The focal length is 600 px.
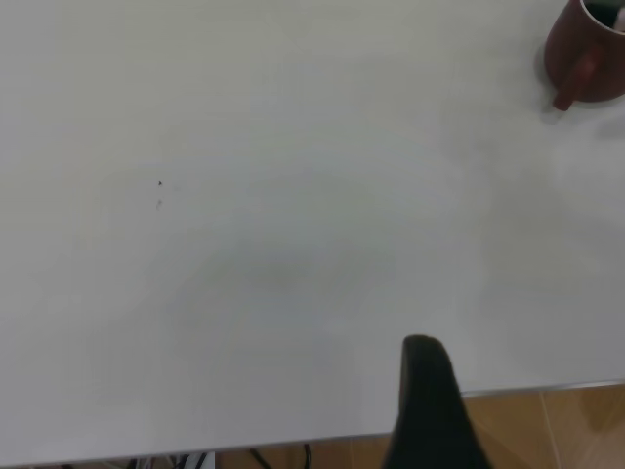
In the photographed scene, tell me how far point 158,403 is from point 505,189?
0.35 m

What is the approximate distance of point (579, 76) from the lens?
1.686 feet

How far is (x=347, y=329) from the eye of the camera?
485mm

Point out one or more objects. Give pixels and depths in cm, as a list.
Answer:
- red cup (587, 48): 51.1 cm

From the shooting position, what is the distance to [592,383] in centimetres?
46.8

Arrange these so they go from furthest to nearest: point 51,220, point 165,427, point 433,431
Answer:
point 51,220 > point 165,427 > point 433,431

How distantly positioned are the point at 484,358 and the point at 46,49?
0.51 metres

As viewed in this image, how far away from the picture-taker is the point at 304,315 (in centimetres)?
49.1

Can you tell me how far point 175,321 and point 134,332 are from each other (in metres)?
0.03

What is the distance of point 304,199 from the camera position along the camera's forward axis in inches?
21.10

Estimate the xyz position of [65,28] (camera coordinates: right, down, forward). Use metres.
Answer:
(-0.260, -0.219, 0.621)

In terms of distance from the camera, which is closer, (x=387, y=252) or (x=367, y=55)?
(x=387, y=252)

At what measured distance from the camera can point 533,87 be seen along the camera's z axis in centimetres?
58.7

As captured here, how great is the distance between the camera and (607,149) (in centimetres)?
55.6

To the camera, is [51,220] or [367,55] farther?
[367,55]

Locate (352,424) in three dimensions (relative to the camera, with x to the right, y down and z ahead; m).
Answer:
(0.025, 0.139, 0.455)

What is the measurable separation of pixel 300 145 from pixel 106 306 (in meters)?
0.22

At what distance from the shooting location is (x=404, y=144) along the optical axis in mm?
560
